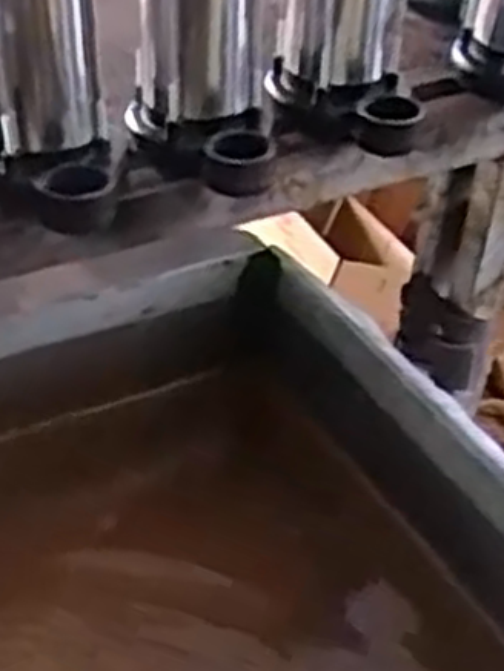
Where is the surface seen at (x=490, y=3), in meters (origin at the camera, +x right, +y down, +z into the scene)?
(0.220, -0.303, 1.042)

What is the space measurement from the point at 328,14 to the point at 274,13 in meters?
0.105

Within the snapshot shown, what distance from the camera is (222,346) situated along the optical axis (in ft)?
2.654

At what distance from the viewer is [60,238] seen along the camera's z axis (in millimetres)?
840

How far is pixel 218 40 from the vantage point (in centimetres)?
87.7

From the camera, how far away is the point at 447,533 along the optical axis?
27.55 inches

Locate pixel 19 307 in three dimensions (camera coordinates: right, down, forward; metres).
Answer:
(-0.159, -0.018, 0.740)

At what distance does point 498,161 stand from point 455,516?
470mm

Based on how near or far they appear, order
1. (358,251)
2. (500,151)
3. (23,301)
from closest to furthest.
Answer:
(23,301) < (500,151) < (358,251)

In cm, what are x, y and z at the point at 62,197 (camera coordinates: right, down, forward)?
(-14.1, -10.1, 81.4)

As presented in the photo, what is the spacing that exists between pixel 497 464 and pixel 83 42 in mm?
435

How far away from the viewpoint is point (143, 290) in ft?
2.575

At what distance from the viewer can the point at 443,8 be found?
1.120 meters

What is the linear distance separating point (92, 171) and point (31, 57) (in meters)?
0.101

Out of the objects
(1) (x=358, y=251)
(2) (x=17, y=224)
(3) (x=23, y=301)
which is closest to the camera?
(3) (x=23, y=301)

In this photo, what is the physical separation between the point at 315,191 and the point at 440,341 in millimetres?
275

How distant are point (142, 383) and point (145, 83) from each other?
26.2cm

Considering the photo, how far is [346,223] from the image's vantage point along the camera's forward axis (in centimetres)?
162.1

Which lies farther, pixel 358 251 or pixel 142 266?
pixel 358 251

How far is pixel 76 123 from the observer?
865mm

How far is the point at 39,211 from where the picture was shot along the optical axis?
0.831 metres

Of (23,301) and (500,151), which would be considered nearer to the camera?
(23,301)
